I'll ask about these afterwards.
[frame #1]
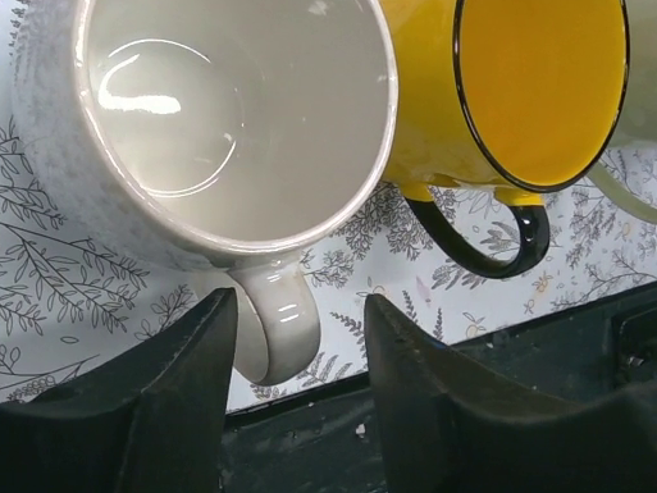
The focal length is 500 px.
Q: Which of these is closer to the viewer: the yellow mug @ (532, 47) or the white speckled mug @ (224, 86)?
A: The white speckled mug, by the look of it.
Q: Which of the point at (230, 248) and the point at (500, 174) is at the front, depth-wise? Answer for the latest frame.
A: That's the point at (230, 248).
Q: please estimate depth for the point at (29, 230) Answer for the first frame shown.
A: The depth is 6.4 inches.
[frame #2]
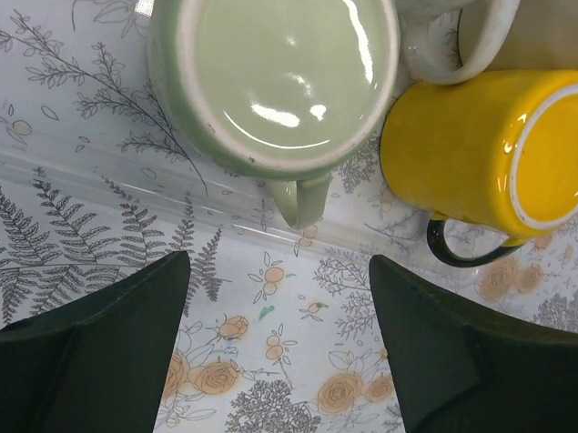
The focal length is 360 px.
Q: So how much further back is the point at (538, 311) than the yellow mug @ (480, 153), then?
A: Depth difference is 7.4 inches.
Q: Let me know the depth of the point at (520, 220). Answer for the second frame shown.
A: The point at (520, 220) sits about 6.8 inches away.
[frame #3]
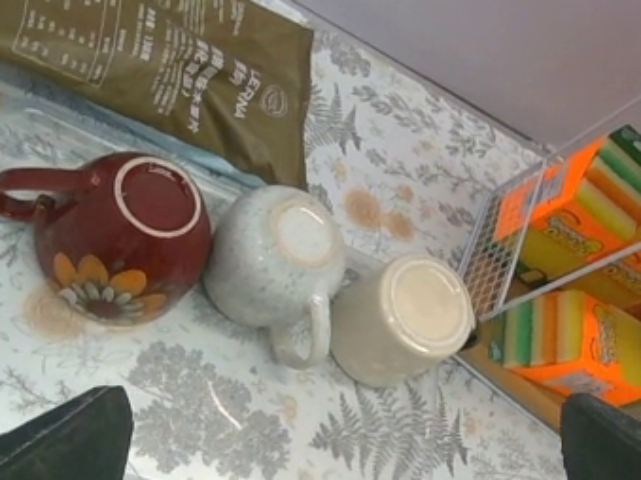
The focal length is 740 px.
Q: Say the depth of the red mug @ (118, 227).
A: Somewhere near 17.8 inches.
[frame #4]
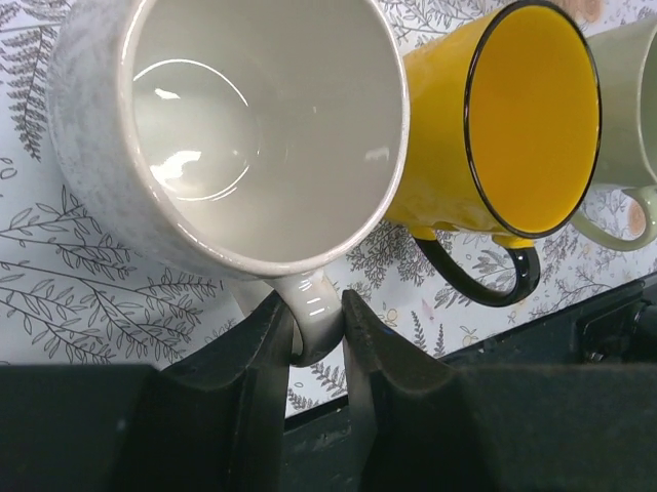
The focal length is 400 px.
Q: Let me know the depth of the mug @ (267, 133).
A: The camera is 6.1 inches from the mug @ (267, 133).
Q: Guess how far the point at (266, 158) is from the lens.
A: It's about 6.2 inches away.
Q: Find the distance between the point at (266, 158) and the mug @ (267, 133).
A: Roughly 0.4 inches in a straight line.
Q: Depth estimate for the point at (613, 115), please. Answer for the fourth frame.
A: Roughly 7.5 inches from the viewpoint.
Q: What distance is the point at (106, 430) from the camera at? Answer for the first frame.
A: I'd say 2.1 inches.
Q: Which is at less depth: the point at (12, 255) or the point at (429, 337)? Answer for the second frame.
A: The point at (429, 337), I think.
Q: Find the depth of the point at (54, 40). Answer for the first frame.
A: Somewhere near 3.6 inches.
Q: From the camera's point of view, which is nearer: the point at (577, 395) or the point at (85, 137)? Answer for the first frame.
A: the point at (85, 137)
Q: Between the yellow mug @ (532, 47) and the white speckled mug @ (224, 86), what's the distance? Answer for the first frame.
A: It comes to 4.9 inches.
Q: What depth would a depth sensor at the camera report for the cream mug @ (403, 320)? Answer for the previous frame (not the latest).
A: I'd estimate 20.8 inches.
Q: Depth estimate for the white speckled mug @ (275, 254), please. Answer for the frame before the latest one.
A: That's 19.4 inches.
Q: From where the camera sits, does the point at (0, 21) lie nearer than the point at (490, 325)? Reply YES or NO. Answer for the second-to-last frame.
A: YES
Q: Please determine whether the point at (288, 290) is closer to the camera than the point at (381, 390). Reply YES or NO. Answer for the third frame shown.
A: YES
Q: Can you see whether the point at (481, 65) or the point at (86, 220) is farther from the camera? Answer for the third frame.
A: The point at (481, 65) is more distant.
